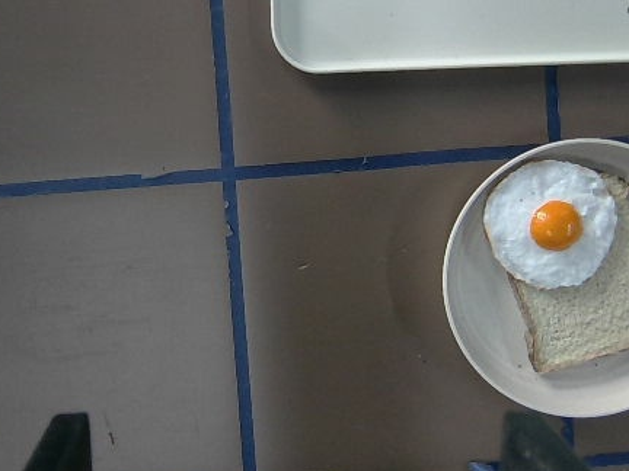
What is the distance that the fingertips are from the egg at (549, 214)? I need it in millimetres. approx 364 millimeters
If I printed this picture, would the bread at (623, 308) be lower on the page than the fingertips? No.
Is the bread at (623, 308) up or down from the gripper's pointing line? It's down in the gripper's frame.
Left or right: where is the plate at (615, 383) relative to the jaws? Going by the photo, right.
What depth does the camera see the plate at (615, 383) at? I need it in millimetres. Around 487 millimeters.
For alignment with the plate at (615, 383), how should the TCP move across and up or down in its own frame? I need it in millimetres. You'd move 258 millimeters right and 120 millimeters down.
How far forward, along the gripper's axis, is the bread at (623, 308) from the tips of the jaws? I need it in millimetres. Approx. 315 millimeters.
